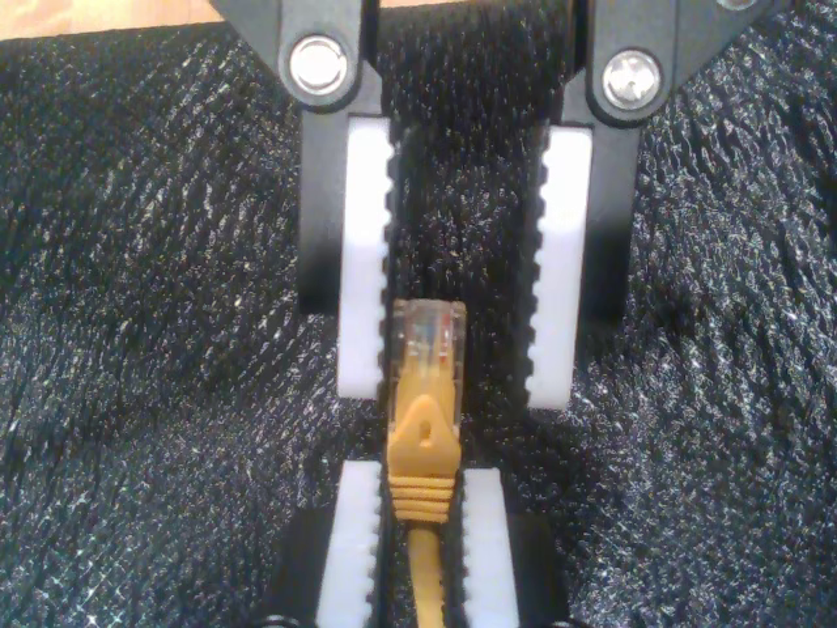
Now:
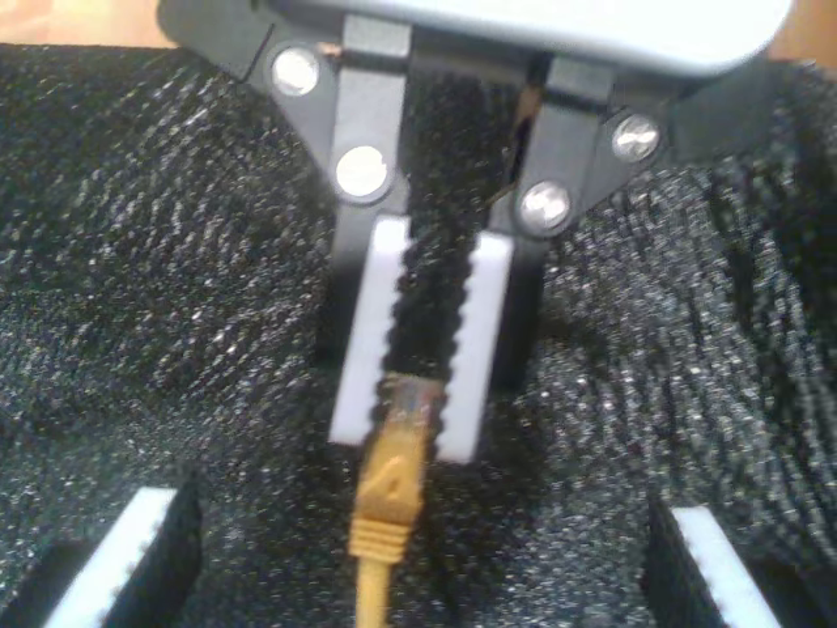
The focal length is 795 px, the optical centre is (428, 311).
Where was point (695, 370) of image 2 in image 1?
[792, 316]
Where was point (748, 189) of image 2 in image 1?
[834, 107]
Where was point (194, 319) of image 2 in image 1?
[236, 307]
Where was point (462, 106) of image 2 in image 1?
[503, 48]
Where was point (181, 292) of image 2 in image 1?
[220, 279]
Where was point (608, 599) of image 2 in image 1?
[715, 579]
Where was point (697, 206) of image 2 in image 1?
[779, 131]
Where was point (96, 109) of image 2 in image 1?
[116, 95]
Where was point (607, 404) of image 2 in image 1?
[695, 363]
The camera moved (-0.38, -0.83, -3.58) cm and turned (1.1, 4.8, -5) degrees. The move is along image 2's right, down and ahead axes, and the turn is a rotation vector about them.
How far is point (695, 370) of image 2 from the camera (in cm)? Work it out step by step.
Same point in image 1: (792, 316)
Lens distortion: small
With the camera's turn undone = (792, 316) rotated by (-1.1, -4.8, 5) degrees = (712, 359)
Shift in x = 712 − 695 = 17 px
Pixels from centre = 712 − 428 = 284 px
Depth = (focal length × move right − pixels from centre × move ahead) / shift = (795 × (-0.38) − 284 × (-3.58)) / 17 = (-302.1 − (-1016.72)) / 17 = 714.62 / 17 = 42.0 cm
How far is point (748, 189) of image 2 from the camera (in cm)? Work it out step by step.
Same point in image 1: (834, 107)
Lens distortion: small
With the camera's turn undone = (834, 107) rotated by (-1.1, -4.8, 5) degrees = (766, 162)
Shift in y = 162 − 189 = -27 px
Pixels from centre = 162 − 311 = -149 px
Depth = (focal length × move down − pixels from centre × move ahead) / shift = (795 × (-0.83) − (-149) × (-3.58)) / (-27) = (-659.85 − 533.42) / (-27) = -1193.27 / (-27) = 44.2 cm
